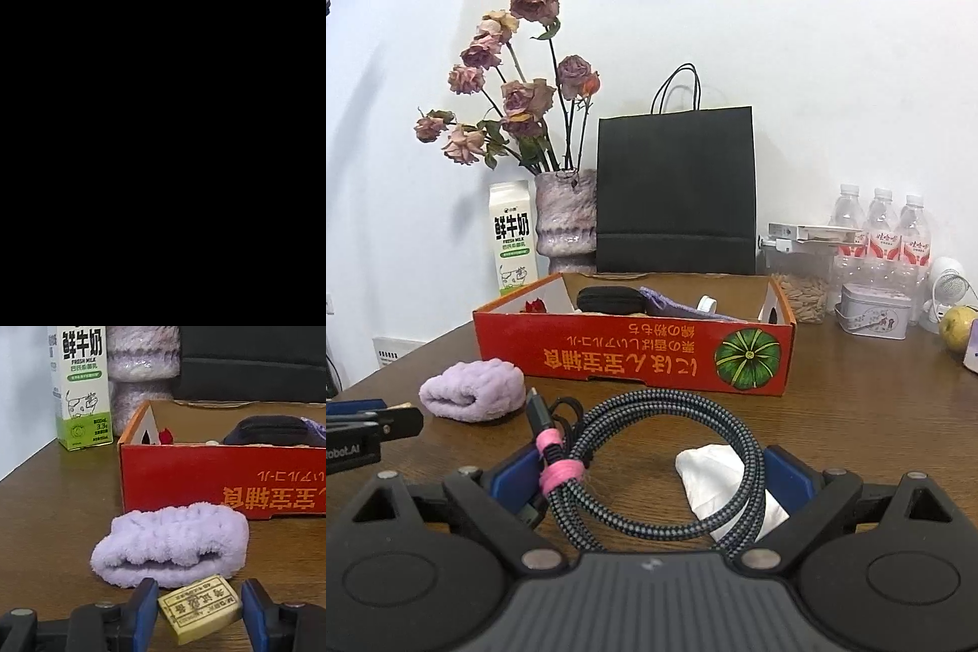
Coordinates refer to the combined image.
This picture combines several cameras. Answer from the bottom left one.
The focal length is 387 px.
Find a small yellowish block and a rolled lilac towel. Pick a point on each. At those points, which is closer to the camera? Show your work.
Small yellowish block: pixel (198, 606), depth ≈ 13.8 cm
Rolled lilac towel: pixel (170, 544), depth ≈ 23.4 cm
Depths: 13.8 < 23.4
Closer: small yellowish block
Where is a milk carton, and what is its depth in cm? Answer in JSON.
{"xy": [79, 371], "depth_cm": 50.3}
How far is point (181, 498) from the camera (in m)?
0.333
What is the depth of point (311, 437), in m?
0.377
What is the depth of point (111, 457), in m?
0.514
